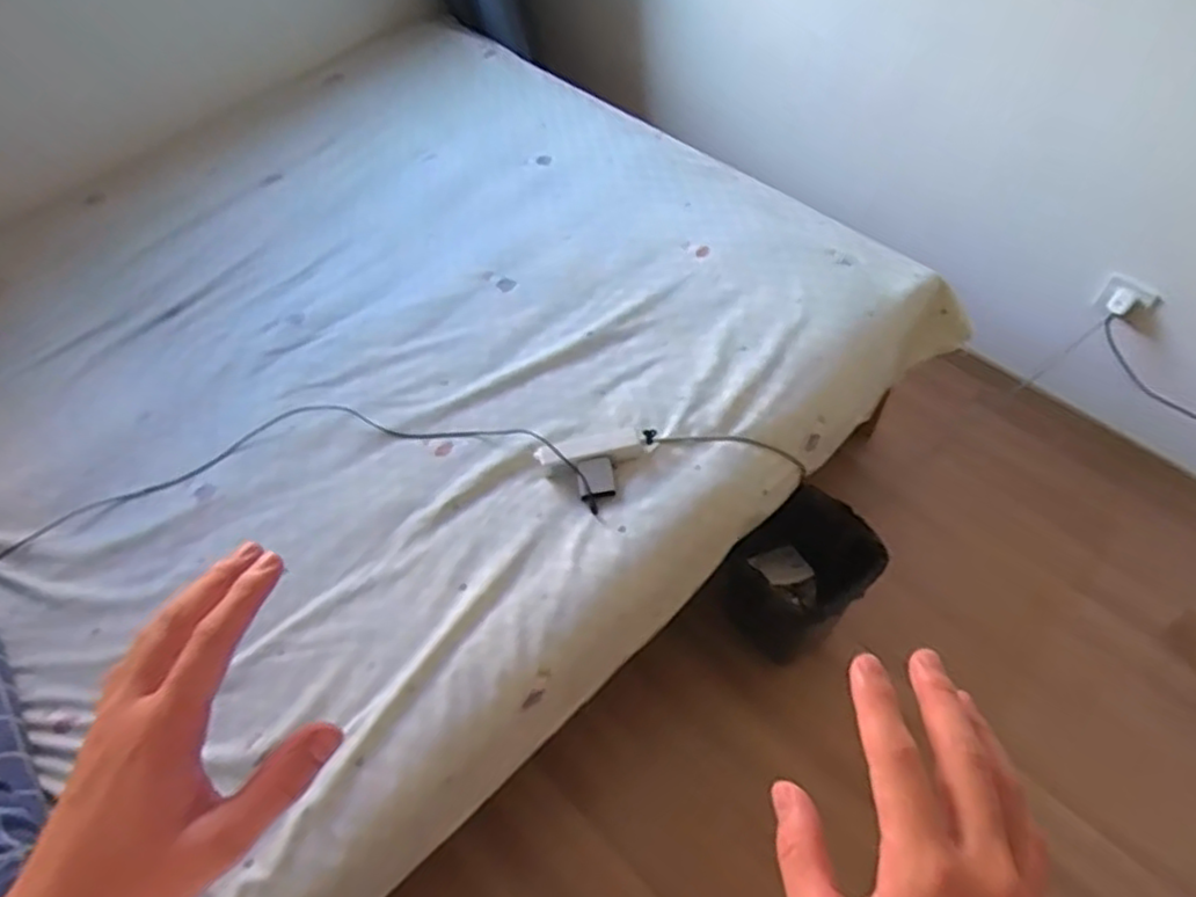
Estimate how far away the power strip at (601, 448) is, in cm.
121.3
